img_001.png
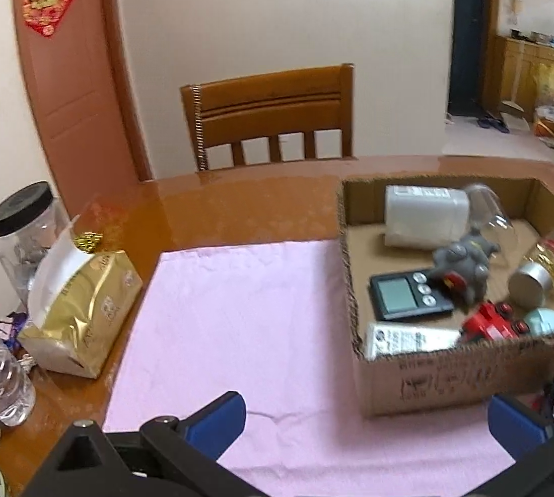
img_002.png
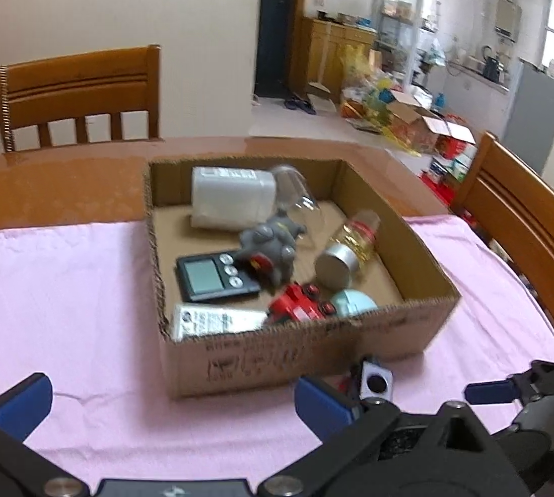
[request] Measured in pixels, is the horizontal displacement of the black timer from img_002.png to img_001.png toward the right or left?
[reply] right
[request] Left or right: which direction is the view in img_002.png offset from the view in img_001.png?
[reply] right
